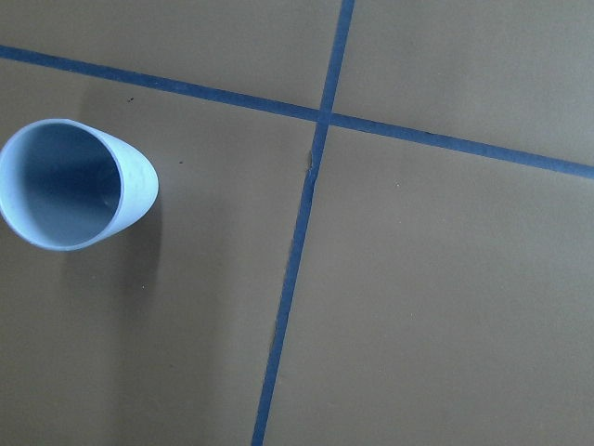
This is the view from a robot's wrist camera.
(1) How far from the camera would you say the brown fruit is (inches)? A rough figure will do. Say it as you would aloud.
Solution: No brown fruit in view
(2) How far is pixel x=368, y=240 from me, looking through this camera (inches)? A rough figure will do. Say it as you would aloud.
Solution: Fourteen inches
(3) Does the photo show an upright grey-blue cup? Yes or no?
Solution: Yes
